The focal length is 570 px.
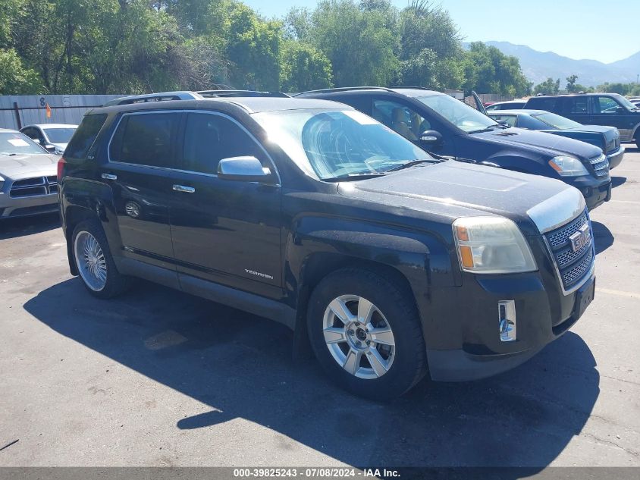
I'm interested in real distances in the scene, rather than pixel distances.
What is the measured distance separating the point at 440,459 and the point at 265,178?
211cm

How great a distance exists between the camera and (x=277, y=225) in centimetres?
397

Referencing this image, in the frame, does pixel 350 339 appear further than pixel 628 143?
No

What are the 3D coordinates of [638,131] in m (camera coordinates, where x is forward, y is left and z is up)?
(17.48, -9.70, 3.31)

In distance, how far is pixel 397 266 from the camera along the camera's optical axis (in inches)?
131

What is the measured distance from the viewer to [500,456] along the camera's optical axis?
3.08 meters

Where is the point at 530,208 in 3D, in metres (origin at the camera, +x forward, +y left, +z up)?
(3.48, -1.28, 0.19)

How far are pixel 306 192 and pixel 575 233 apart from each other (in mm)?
1784

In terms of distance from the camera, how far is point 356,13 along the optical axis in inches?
1917

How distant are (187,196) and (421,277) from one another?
215cm

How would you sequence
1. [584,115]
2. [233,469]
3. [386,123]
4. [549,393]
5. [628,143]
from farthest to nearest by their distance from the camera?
[628,143]
[584,115]
[386,123]
[549,393]
[233,469]

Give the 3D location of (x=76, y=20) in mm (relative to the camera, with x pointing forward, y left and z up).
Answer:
(25100, 10640, 9627)

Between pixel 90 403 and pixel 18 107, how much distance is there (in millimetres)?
18896

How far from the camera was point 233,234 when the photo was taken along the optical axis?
14.0 ft

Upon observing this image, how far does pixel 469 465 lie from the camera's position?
302cm

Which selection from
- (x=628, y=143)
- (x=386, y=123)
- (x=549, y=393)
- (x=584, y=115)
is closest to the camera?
(x=549, y=393)

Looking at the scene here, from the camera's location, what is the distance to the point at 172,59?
27926 millimetres

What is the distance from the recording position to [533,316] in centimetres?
326

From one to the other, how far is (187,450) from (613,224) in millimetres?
7031

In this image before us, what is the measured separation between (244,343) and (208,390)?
0.78 metres

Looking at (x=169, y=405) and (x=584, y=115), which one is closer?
(x=169, y=405)

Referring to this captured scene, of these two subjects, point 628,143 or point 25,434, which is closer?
point 25,434

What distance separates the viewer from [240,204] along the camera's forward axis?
13.8 ft
